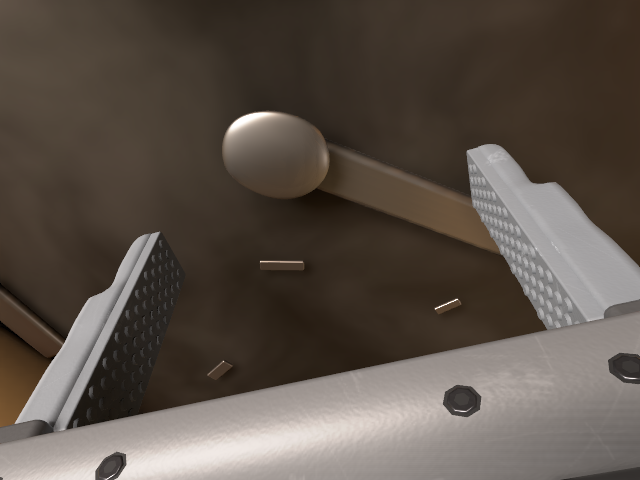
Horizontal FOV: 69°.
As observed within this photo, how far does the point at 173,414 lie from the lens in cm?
7.2

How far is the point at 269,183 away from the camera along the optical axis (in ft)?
0.50

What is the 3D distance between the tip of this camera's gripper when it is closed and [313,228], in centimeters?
2.3

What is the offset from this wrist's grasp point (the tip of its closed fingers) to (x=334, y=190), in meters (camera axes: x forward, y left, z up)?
(0.007, -0.007, 0.010)

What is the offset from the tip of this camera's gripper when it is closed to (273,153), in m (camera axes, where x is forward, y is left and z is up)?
(-0.010, 0.013, 0.019)

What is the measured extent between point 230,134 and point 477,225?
0.307ft

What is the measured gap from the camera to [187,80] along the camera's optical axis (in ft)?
0.48

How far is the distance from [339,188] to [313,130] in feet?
0.08

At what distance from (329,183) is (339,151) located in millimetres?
12

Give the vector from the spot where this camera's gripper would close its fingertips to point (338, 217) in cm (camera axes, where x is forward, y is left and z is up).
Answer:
(2.0, -0.9, 0.1)

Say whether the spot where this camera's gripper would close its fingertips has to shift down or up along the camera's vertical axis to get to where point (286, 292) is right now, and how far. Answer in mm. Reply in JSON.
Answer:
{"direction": "down", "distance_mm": 30}

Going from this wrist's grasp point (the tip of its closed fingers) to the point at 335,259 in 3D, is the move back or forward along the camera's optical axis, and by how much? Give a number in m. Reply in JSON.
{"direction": "forward", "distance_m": 0.032}

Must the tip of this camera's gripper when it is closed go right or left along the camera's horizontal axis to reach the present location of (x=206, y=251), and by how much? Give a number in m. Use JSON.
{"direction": "left", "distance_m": 0.043}

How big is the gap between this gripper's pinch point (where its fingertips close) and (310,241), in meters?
0.03

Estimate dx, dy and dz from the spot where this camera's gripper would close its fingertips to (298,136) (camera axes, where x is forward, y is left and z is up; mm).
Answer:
(-11, 5, 24)

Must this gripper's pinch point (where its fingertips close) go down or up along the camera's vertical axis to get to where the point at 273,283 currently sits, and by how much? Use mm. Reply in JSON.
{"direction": "down", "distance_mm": 26}

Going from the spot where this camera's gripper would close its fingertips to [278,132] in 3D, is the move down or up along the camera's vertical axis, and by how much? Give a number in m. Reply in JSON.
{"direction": "up", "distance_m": 0.025}

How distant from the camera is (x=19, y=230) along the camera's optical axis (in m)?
0.18

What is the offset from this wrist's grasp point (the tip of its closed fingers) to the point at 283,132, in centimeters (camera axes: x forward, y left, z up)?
(-1.2, 1.0, 2.5)

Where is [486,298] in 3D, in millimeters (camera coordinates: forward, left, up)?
(199, -71, -25)
